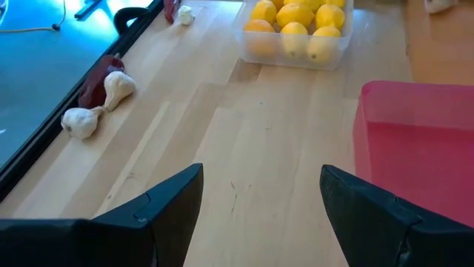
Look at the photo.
> Does hugging the left side of the frame give more or less clearance from the garlic bulb seen at (x=119, y=84) than hugging the right side?
less
> If the next step is backing off from the garlic bulb seen at (x=119, y=84), which way, left or right in the camera image, should the gripper head?
right
